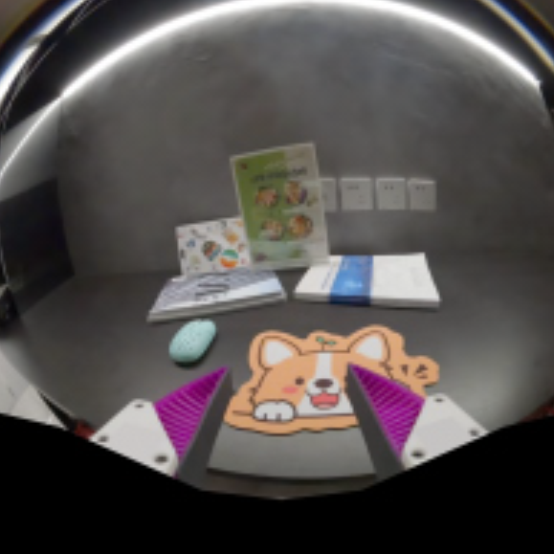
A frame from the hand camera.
Question: distance camera the green upright card near <279, 208>
I need it in m. Number only.
Answer: 0.612

Question: How far is the smaller card near <213, 245> away from the green upright card near <279, 208> in m? Number only.
Answer: 0.226

Question: Does the camera see the corgi-shaped mouse mat near <302, 371> at a greater distance than the flat booklet near <213, 297>? (yes/no)
Answer: no

